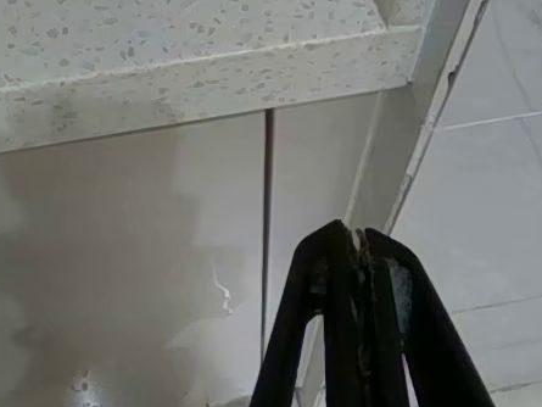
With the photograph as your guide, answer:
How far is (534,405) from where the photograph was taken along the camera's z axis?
0.948 m

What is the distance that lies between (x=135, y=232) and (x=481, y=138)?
0.190m

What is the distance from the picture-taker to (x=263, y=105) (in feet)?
0.993

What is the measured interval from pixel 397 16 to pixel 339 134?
0.096 meters

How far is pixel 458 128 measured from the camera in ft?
1.054

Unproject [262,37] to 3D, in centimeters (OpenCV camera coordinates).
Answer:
(-0.3, -5.6, 27.8)

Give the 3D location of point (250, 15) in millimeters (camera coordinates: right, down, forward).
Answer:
(-7, -64, 281)

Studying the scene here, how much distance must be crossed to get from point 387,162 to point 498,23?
0.118 meters

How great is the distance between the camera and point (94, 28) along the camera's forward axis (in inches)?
11.02

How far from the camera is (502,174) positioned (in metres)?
0.377

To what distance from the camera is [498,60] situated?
0.278 m

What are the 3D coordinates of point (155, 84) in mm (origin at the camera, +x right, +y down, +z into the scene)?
(-40, -41, 280)

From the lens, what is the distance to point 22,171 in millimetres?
341

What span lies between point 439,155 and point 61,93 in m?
0.158

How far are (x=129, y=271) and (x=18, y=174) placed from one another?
0.148 m

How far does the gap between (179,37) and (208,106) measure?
3.0 centimetres

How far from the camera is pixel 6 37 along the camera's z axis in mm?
279

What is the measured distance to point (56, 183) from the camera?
360 mm
